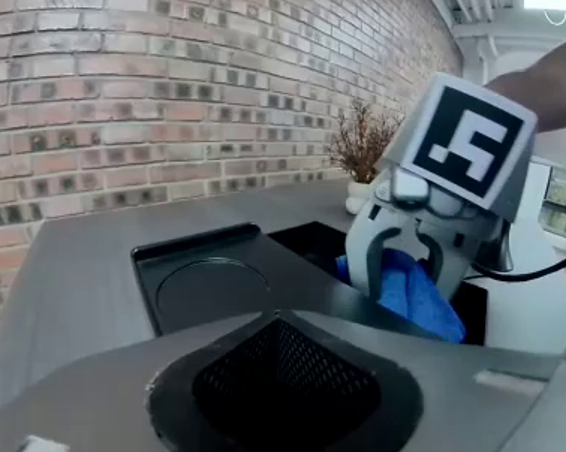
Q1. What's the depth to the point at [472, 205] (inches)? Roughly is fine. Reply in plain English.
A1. The point at [472, 205] has a depth from the camera of 5 in.

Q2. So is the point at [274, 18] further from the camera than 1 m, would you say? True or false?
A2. False.

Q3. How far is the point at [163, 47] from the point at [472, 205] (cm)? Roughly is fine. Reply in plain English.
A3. The point at [163, 47] and the point at [472, 205] sit about 73 cm from each other.

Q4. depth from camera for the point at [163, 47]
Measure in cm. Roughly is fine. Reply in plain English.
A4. The distance between the lens and the point at [163, 47] is 45 cm.

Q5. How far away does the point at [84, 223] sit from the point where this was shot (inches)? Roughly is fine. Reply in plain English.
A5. The range from the camera to the point at [84, 223] is 14 in.

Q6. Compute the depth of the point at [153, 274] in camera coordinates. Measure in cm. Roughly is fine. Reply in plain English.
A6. In camera coordinates, the point at [153, 274] has a depth of 17 cm.

